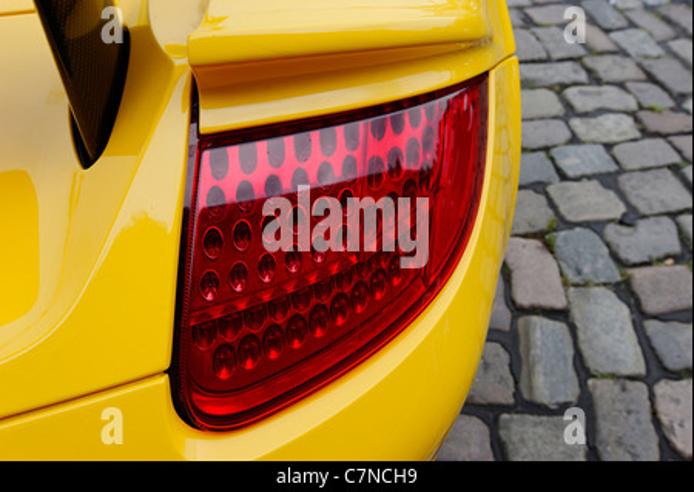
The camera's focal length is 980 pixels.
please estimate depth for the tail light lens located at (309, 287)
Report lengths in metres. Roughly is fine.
Roughly 1.01m.
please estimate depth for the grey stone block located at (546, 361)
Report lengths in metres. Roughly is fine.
Roughly 1.67m.
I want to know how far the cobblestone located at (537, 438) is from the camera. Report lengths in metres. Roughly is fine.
Roughly 1.57m.
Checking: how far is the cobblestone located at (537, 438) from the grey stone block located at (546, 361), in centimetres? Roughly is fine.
Roughly 15cm.
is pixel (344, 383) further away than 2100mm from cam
No.
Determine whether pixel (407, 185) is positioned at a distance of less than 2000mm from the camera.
Yes.
